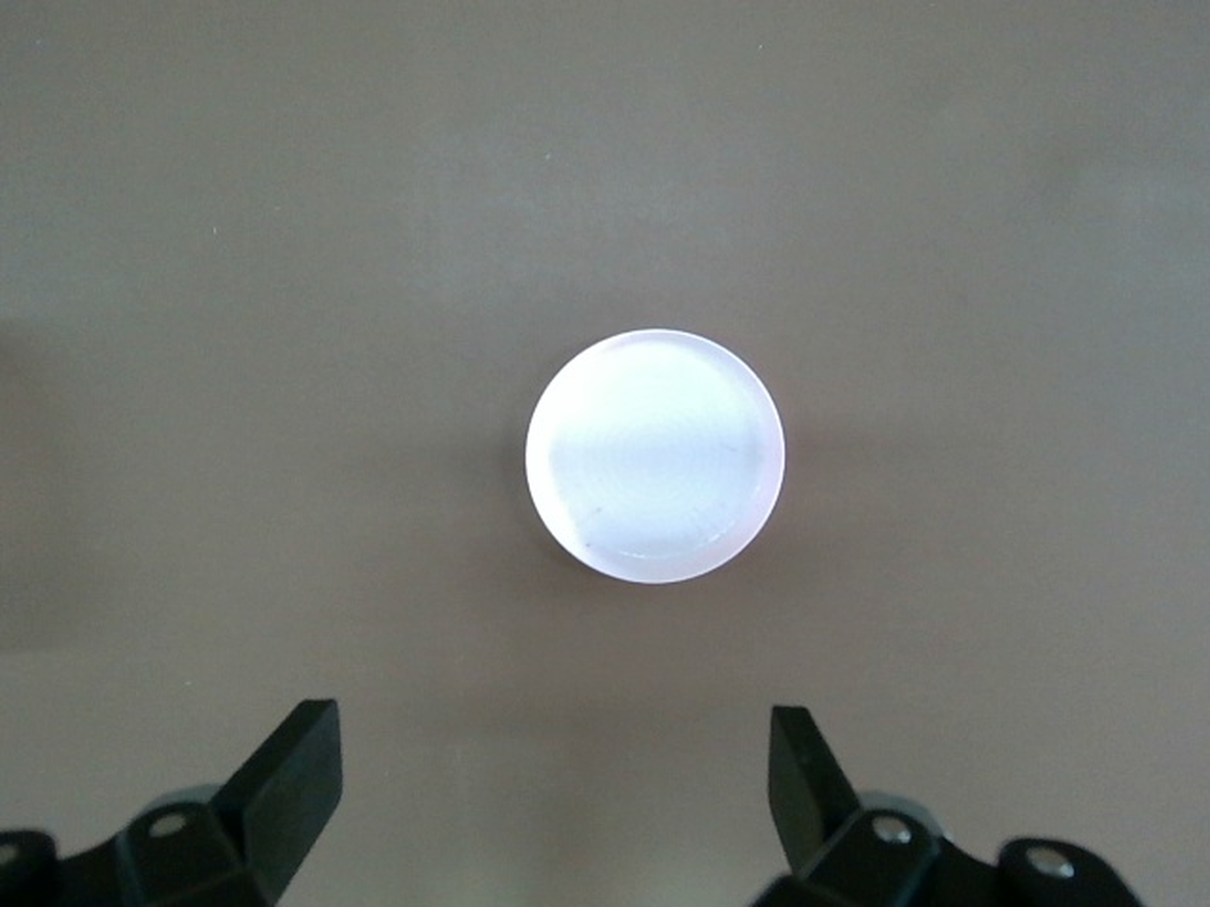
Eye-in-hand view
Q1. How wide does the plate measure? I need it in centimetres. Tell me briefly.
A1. Something like 18.5 centimetres.

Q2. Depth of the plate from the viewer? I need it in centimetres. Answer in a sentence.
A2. It's roughly 53.4 centimetres from the lens.

